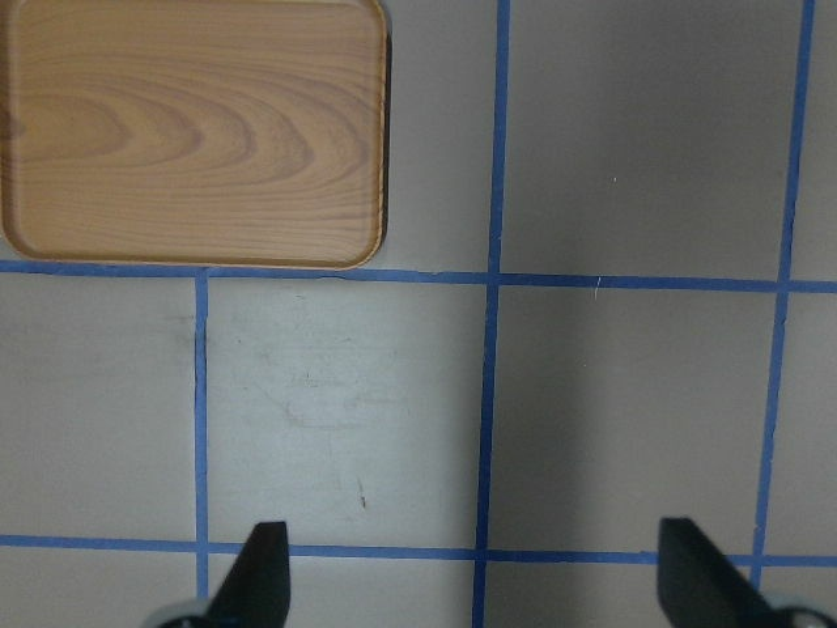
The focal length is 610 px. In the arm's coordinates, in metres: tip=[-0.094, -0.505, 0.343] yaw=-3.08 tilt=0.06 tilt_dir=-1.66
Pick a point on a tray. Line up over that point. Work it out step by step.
Tray: pixel (178, 131)
Going straight down, the gripper lands at: (436, 364)
Gap right in the image ≈ -0.203 m
Gap up in the image ≈ 0.195 m
Image right, in the arm's axes = (cos(yaw), sin(yaw)) = (cos(-3.08), sin(-3.08)) = (-0.998, -0.062)
Image up, in the arm's axes = (-sin(yaw), cos(yaw)) = (0.062, -0.998)
Move = gap right · image right + gap up · image up = -0.203 · (-0.998, -0.062) + 0.195 · (0.062, -0.998) = (0.215, -0.182) m
Target = tip + move = (-0.094, -0.505) + (0.215, -0.182) = (0.121, -0.687) m
Distance to move = √(0.215² + (-0.182)²) = 0.282 m
Lined up to begin with (within 0.02 m)? 0.282 ≥ 0.02, so no
